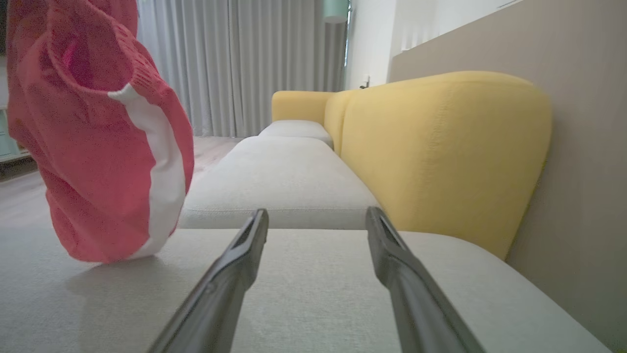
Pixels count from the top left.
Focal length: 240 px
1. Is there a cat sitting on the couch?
No, there is no cat on the couch.
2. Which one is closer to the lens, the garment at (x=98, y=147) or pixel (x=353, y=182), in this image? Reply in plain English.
The garment at (x=98, y=147), it seems.
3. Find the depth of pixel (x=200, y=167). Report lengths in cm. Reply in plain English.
It's 208 centimeters away.
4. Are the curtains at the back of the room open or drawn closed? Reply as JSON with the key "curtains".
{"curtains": "drawn closed"}
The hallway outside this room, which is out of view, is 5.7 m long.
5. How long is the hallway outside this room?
5.7 m
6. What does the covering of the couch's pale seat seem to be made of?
Woven fabric
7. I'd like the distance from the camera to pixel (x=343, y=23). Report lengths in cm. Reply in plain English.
321 centimeters.
